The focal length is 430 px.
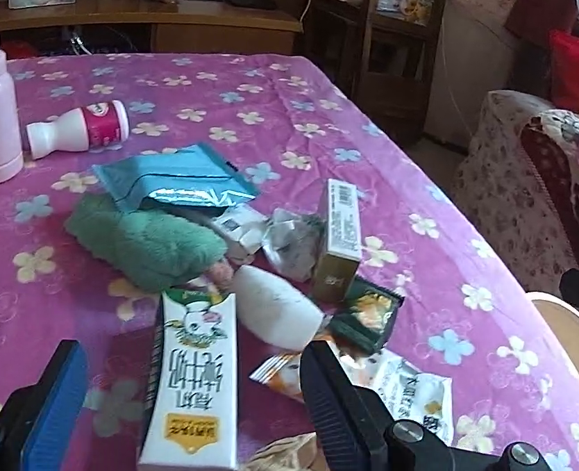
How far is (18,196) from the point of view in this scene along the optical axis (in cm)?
34.2

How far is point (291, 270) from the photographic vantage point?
33.4 centimetres

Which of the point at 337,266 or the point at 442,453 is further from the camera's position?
the point at 337,266

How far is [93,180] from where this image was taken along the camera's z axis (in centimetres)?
38.6

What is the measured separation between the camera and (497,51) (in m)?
1.550

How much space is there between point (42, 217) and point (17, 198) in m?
0.044

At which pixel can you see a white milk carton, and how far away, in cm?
[192, 388], 20.8 cm

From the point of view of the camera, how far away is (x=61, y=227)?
12.86 inches

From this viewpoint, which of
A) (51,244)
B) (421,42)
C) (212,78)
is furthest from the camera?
(421,42)

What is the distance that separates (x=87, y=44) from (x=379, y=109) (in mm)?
1117

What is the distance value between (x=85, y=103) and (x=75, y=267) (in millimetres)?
323

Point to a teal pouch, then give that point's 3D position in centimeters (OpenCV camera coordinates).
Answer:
(171,180), at (-9.0, -4.3, 32.0)

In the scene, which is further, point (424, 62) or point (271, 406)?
point (424, 62)

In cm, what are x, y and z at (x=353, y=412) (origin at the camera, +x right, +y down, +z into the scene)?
(1.5, 3.7, 8.6)

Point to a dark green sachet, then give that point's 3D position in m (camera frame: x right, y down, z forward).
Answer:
[366, 319], at (0.054, 0.056, 0.285)

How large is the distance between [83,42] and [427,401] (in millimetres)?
1572

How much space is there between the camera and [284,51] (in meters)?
1.517

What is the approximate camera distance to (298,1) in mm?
1677

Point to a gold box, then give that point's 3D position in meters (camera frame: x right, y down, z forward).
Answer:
[341,242], at (0.039, 0.005, 0.315)

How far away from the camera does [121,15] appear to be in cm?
121.4

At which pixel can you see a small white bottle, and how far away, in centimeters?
(81, 131), 39.5 centimeters

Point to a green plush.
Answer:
(144, 242)

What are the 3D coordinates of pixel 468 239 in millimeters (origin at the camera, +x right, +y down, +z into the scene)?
(209, 4, 464)
